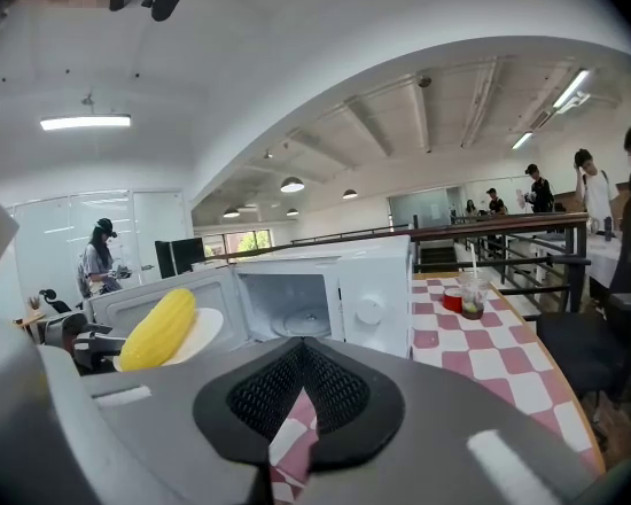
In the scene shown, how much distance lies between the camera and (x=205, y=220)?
4520 millimetres

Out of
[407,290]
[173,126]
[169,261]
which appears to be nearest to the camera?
[407,290]

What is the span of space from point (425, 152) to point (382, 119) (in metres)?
1.852

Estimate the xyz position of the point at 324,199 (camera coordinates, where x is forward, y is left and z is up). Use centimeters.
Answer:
(583.8, -30.7, 184.0)

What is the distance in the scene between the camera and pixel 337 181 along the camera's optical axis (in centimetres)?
563.7

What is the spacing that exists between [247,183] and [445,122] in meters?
5.817

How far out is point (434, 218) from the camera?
4.581 meters

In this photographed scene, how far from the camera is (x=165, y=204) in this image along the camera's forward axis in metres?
2.410

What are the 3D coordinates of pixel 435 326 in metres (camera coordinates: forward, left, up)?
(0.414, -0.334, -0.206)

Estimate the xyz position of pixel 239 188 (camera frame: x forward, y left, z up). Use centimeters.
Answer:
(489.0, 234.8, 197.5)

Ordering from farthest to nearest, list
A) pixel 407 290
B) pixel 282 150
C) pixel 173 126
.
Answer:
pixel 282 150
pixel 173 126
pixel 407 290

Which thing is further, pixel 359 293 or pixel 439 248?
pixel 439 248

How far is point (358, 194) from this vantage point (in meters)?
5.498

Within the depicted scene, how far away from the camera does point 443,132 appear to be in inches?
144.60

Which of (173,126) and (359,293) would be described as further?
(173,126)

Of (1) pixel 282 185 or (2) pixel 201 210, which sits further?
(2) pixel 201 210

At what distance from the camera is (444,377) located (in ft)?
0.191

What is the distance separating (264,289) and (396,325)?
0.442 meters

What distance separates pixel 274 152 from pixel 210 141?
1.957m

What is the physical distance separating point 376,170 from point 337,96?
4.599 meters

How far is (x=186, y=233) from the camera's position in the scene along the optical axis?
108.31 inches

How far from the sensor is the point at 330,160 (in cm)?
473.1

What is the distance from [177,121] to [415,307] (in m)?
4.120
